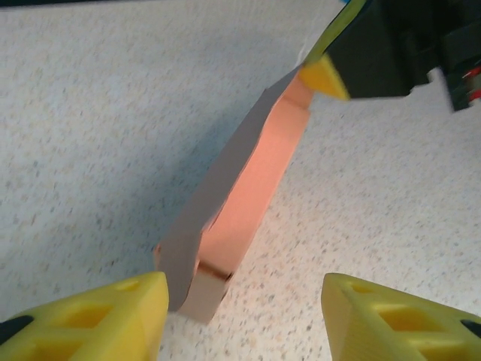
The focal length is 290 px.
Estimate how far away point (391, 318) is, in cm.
7.0
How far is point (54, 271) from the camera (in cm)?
21.5
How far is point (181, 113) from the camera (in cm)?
34.0
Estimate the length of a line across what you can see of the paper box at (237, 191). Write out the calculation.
Real size ≈ 4.1 cm
Edge pixels: (206, 175), (267, 206)
Apparent size = √((267 - 206)² + (206 - 175)²) = 68 px
